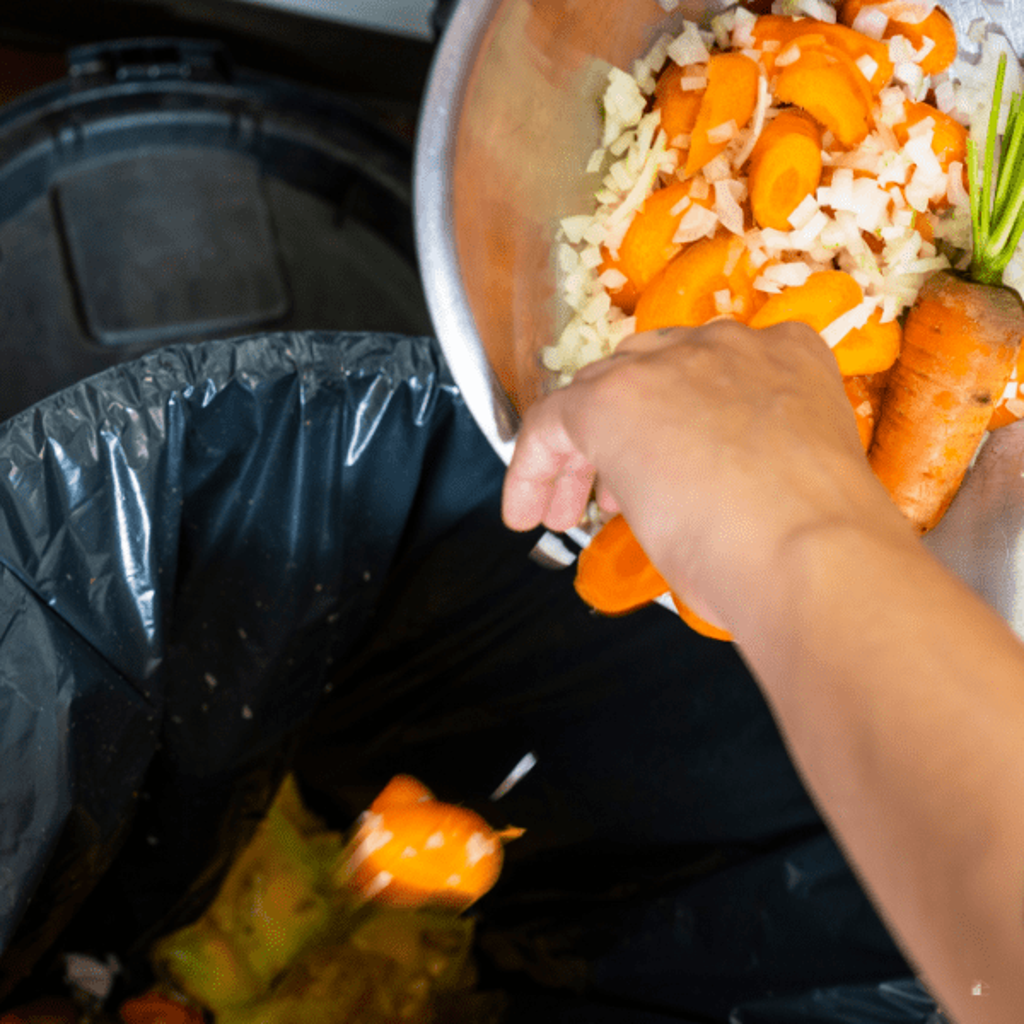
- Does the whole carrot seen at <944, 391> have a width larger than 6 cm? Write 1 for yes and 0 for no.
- 0
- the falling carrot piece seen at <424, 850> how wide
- 4.7 cm
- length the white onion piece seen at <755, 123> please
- 2.8 cm
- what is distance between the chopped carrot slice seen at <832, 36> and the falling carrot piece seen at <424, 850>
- 33.6 cm
